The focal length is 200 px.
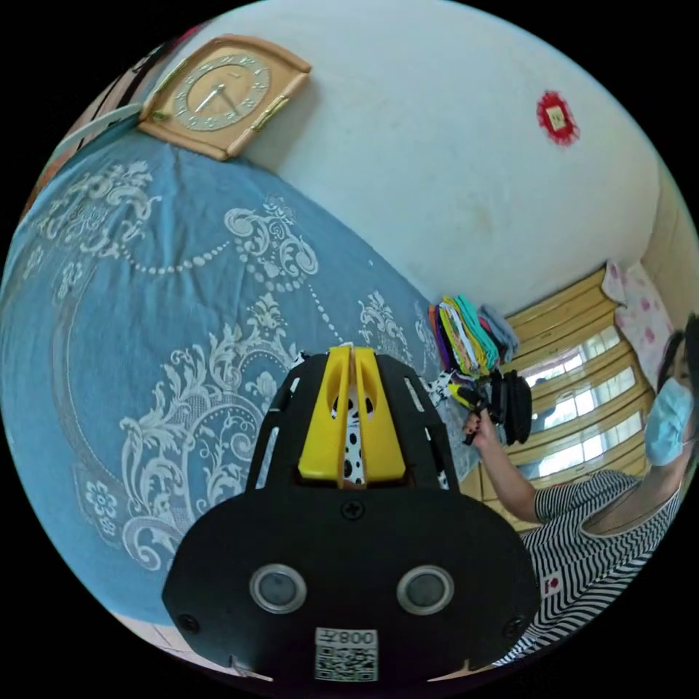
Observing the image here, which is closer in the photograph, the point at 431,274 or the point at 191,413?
the point at 191,413

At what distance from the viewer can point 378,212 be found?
99.8 centimetres

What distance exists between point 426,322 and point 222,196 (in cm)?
143.8

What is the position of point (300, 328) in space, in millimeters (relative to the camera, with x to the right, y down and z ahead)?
(-142, -77, 557)

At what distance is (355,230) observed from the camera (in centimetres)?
109.3

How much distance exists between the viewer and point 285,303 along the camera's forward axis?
0.548 meters

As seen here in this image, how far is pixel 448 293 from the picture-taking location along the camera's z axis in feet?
5.576

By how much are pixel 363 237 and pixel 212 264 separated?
3.255 ft

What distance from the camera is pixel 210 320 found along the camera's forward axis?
37.0 centimetres

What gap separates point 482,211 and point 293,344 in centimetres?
142.0

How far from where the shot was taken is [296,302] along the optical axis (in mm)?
578

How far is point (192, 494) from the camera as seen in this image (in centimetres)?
23.1

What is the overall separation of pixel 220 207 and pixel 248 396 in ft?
1.913

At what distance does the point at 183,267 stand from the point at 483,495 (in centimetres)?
307.2

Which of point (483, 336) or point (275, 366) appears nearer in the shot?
point (275, 366)

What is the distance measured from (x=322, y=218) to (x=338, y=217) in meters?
0.185

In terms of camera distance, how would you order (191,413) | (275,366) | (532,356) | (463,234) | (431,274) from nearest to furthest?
(191,413) → (275,366) → (463,234) → (431,274) → (532,356)

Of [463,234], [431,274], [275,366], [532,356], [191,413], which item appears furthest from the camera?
[532,356]

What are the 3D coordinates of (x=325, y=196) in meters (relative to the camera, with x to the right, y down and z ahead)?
(-0.133, -0.843, 0.882)

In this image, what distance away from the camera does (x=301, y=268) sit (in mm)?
646

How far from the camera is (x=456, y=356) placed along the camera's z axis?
4.344 feet

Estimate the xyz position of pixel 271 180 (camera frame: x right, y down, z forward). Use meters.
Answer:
(-0.363, -0.797, 0.679)

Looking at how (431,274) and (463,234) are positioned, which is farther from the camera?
(431,274)
